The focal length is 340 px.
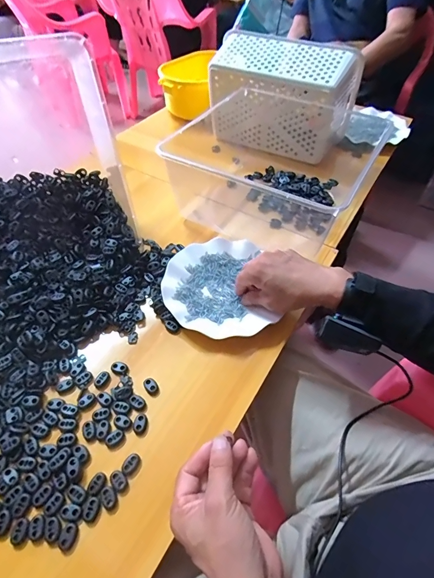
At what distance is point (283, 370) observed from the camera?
480 mm

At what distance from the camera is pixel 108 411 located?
39.8 centimetres

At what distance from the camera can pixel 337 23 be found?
113.7 centimetres

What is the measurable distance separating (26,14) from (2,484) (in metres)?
2.011

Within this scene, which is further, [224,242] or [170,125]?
[170,125]

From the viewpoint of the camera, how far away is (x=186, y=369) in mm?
438

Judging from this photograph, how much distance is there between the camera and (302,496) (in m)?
0.457

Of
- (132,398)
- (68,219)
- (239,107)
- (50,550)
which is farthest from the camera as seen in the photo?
(239,107)

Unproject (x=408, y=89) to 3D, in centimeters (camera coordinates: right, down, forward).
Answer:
(67.6, -70.4, 117.7)

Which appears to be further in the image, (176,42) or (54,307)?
(176,42)

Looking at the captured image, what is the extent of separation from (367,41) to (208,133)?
71.8 centimetres

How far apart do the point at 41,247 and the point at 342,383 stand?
0.500 meters

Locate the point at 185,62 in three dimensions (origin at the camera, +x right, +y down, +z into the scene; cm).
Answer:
(-8.0, -57.4, 83.9)

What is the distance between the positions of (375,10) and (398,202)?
0.738m

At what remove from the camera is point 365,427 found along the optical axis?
1.435ft

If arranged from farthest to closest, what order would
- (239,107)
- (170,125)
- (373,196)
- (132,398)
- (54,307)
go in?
1. (373,196)
2. (170,125)
3. (239,107)
4. (54,307)
5. (132,398)

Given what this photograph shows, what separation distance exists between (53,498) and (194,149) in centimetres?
73.1

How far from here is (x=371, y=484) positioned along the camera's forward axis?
400mm

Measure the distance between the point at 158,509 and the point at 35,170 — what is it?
0.525 metres

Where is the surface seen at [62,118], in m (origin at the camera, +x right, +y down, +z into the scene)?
(-0.243, -0.268, 0.521)

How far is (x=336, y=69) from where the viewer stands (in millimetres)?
610

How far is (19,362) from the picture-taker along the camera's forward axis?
0.427m

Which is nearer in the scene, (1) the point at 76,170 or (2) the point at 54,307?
(2) the point at 54,307
